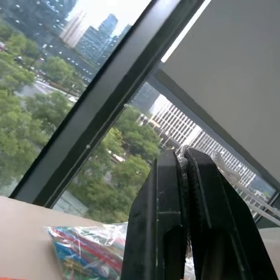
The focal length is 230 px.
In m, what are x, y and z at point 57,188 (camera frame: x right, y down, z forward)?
(-0.278, 0.164, 0.796)

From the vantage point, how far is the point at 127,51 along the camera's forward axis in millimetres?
750

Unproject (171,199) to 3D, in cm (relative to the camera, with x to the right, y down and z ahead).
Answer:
(0.9, 1.7, 6.5)

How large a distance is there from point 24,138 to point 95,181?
0.286 meters

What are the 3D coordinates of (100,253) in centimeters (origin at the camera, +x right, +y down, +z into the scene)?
(-6.5, 18.7, 38.1)

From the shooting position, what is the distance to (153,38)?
27.45 inches

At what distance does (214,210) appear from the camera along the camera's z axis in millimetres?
61

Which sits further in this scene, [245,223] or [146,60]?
[146,60]

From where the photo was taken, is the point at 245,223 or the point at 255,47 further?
the point at 255,47

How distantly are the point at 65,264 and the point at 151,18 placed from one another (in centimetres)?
70.4

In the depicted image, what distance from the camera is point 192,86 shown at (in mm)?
747

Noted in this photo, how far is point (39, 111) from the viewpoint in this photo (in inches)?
31.99

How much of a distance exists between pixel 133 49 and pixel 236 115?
42.2cm

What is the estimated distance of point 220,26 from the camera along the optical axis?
2.348 feet

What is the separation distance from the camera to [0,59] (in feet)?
2.471

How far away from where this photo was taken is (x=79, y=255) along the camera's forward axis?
356mm

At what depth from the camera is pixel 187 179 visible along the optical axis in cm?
8.0

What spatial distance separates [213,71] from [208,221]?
0.767 m

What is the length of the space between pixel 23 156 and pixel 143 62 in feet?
1.737
